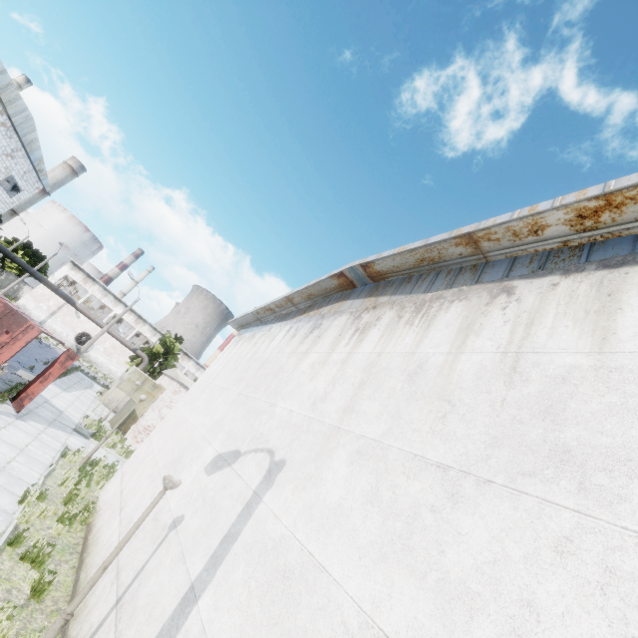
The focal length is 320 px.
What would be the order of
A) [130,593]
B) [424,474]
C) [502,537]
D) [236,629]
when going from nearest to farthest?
[502,537] < [424,474] < [236,629] < [130,593]

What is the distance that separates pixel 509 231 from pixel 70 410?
2422cm

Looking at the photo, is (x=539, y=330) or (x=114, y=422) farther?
(x=114, y=422)

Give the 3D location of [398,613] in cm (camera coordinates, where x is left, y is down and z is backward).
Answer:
(-61, 226, -245)

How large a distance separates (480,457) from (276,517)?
107 inches

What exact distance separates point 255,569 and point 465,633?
8.27 ft

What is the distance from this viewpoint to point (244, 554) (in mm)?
4047

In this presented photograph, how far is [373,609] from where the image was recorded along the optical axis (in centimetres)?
258

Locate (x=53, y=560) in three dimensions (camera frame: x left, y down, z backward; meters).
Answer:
(6.13, 5.58, -7.36)

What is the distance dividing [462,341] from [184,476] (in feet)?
21.5

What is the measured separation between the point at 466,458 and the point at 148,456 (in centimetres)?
1053

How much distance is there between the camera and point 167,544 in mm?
5520

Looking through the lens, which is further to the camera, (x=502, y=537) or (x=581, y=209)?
(x=581, y=209)

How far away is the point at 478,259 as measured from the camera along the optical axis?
16.5 feet

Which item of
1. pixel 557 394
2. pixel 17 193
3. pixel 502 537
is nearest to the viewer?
pixel 502 537

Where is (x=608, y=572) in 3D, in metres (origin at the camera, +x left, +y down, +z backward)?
(-1.69, 1.48, -1.86)

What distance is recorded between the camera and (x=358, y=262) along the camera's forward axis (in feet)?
24.1

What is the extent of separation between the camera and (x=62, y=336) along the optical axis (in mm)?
45344

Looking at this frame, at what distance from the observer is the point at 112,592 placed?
224 inches

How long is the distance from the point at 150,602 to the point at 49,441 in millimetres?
12204

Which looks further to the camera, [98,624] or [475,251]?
[98,624]

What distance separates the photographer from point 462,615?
2.18 m

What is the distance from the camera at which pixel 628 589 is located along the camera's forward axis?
5.81 ft
